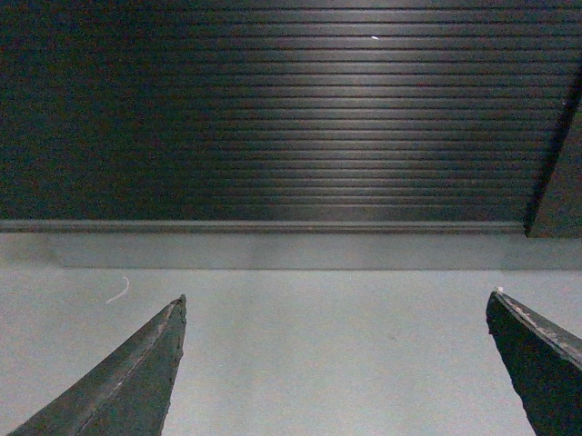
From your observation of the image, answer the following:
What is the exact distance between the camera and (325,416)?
67.0 centimetres

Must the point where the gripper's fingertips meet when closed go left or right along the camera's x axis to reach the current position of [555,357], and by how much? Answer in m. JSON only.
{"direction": "right", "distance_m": 0.044}

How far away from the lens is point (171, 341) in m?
0.09

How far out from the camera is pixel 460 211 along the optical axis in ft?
2.90

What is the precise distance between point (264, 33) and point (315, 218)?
42.7cm

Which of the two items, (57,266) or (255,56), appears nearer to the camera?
(255,56)

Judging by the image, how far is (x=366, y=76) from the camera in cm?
73.9

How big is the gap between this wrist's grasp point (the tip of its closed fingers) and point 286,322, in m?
0.76

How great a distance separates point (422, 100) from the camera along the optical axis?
758mm

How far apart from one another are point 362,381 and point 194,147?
24.29 inches

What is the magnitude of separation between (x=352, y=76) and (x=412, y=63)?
12.0 cm

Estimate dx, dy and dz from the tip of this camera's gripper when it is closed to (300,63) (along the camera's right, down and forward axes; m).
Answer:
(-0.006, -0.347, 0.626)

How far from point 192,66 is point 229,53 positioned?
0.09 meters

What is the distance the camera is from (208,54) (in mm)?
727

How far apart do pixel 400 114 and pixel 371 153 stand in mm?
100

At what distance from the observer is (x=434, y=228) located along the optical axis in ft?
3.08

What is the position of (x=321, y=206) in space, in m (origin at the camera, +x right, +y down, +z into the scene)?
(0.054, -0.044, 0.874)

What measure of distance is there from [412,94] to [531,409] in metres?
0.76

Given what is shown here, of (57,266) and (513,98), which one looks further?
(57,266)

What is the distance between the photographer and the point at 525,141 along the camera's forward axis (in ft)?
2.63

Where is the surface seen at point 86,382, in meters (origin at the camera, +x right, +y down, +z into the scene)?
(-0.040, 0.030, 0.069)

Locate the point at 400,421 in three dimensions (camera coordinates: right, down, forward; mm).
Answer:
(184, 356, 661)

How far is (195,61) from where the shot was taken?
2.437 feet

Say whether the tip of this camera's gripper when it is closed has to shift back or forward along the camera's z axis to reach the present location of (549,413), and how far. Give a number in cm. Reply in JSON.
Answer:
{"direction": "back", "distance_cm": 2.5}
